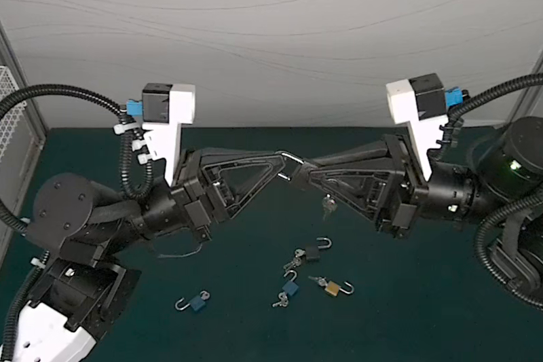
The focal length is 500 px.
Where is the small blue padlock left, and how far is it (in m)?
(181, 304), 0.939 m
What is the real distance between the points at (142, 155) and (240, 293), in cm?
54.6
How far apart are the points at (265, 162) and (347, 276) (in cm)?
57.5
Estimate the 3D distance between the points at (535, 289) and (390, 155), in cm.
17.8
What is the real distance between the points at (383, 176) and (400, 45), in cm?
71.8
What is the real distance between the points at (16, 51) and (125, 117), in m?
0.775
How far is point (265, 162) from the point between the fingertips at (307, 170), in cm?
4.5
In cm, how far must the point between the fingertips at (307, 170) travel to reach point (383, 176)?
7.5
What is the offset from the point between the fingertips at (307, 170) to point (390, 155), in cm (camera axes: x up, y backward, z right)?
1.4, 1.7, 7.9
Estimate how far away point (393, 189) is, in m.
0.468
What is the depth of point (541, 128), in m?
0.432
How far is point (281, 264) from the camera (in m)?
0.988
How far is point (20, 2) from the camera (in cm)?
99.6
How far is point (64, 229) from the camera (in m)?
0.416
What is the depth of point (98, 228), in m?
0.420
